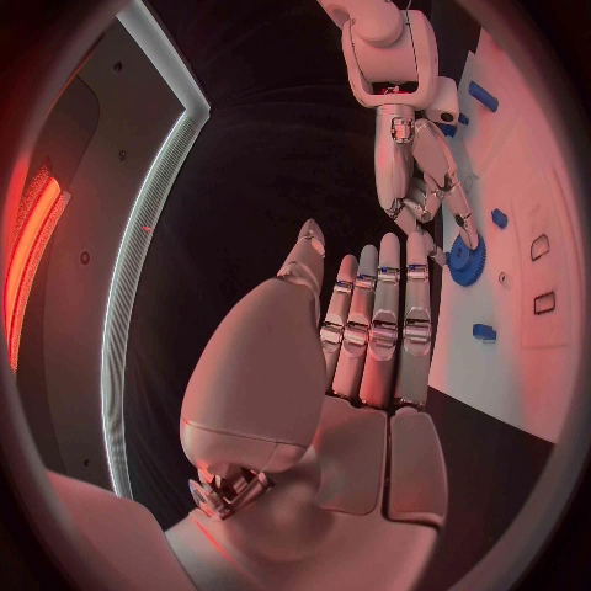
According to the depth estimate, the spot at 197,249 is 76.1 cm from the camera.
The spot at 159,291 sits 77.7 cm from the camera.
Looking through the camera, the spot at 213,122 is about 107.7 cm away.
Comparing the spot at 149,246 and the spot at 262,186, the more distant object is the spot at 149,246.
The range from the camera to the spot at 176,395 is 62.9 cm.
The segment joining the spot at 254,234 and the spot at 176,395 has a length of 71.4 cm.
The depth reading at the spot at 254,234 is 69.9 cm.
